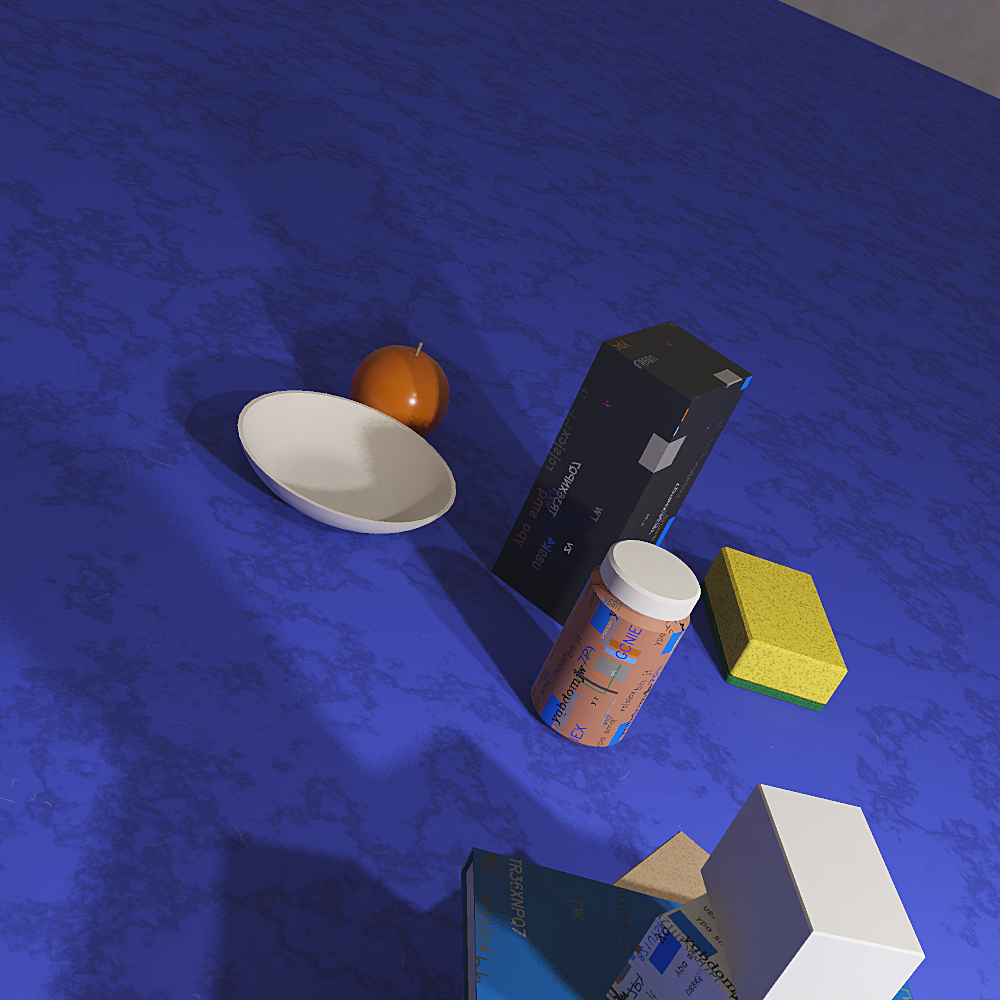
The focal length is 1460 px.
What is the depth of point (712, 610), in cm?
101.0
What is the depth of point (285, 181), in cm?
137.4
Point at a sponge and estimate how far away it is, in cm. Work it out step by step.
Location: (771, 630)
Endpoints: (705, 608), (839, 652)
Size in pixels = sqrt((839 - 705)^2 + (652 - 608)^2) = 141 px
Physical size ≈ 9.7 cm
Distance from the camera = focal length * physical size / size in pixels = 1460 * 9.7 / 141 = 100.4 cm
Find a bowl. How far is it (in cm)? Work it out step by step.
Location: (345, 462)
Endpoints: (238, 421), (450, 506)
Size in pixels = sqrt((450 - 238)^2 + (506 - 421)^2) = 228 px
Physical size ≈ 14.5 cm
Distance from the camera = focal length * physical size / size in pixels = 1460 * 14.5 / 228 = 92.9 cm
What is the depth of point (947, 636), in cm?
113.2
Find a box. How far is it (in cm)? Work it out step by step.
Location: (620, 460)
Endpoints: (540, 609), (690, 334)
Size in pixels = sqrt((690 - 540)^2 + (609 - 334)^2) = 313 px
Physical size ≈ 19.8 cm
Distance from the camera = focal length * physical size / size in pixels = 1460 * 19.8 / 313 = 92.4 cm
